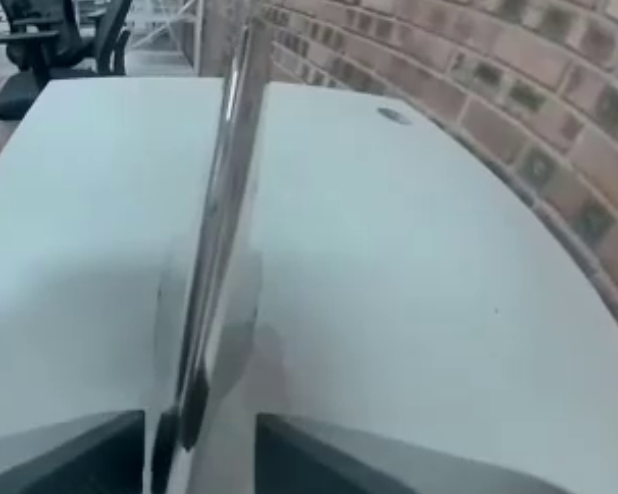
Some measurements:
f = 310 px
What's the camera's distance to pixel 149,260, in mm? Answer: 158mm
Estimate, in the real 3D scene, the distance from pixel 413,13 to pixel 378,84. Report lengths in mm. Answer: 158mm
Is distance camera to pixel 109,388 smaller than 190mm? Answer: yes
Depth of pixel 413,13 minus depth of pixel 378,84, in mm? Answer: -115mm
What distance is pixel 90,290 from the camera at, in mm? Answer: 131mm
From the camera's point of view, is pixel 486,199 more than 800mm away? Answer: no
